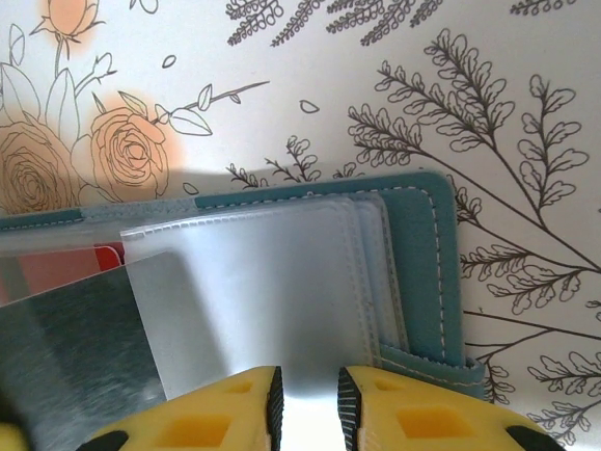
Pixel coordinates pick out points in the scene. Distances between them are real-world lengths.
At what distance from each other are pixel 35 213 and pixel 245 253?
0.08 metres

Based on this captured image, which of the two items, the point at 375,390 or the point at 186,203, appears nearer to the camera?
the point at 375,390

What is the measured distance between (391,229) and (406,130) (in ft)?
0.06

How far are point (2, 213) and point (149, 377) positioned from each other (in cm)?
8.1

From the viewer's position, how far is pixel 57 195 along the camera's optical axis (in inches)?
4.82

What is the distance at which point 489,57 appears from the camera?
69 mm

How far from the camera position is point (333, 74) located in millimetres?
80

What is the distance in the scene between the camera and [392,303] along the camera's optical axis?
8.3cm

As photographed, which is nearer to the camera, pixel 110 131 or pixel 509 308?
pixel 509 308

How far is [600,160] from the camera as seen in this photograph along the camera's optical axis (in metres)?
0.07

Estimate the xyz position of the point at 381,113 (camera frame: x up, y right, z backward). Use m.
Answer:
(0.022, 0.016, -0.079)

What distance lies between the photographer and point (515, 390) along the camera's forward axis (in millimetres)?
84

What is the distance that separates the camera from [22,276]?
12.0 centimetres

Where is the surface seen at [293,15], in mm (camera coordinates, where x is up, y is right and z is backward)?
(42, -1, -80)

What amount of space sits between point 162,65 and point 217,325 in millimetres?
62

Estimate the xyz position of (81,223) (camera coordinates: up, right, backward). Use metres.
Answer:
(0.000, -0.061, -0.114)

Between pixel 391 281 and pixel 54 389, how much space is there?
80 millimetres

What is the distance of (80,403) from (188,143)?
67 mm

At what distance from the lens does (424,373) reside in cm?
8.3

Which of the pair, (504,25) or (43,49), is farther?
(43,49)

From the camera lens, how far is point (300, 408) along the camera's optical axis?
9.8 centimetres
